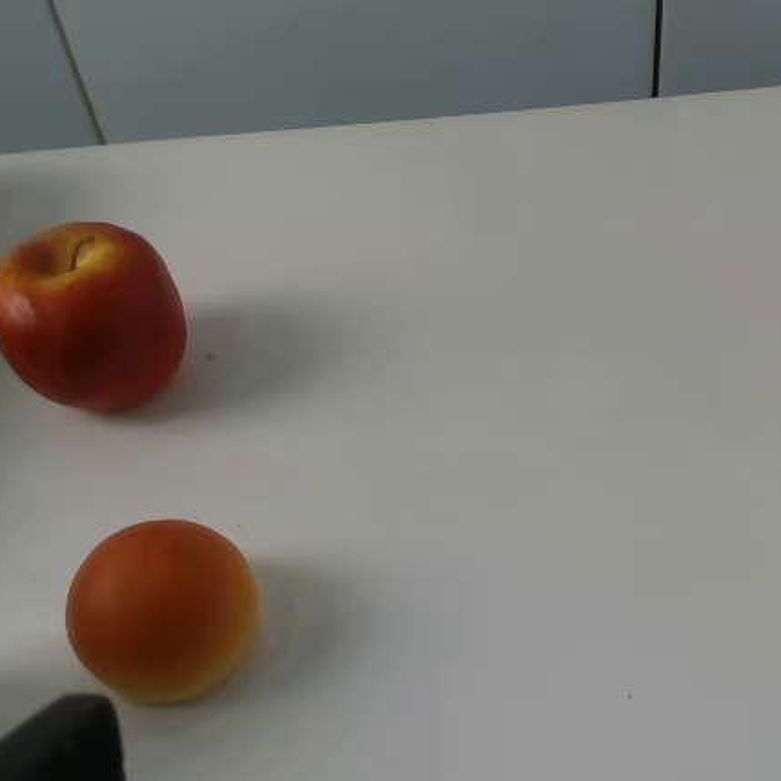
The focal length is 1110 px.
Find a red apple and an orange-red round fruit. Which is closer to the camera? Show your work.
Red apple: pixel (90, 317), depth ≈ 47.7 cm
Orange-red round fruit: pixel (161, 608), depth ≈ 38.9 cm
Depths: 38.9 < 47.7
Closer: orange-red round fruit
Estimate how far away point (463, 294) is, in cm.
56.1
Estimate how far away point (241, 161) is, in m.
0.641
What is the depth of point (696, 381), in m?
0.514
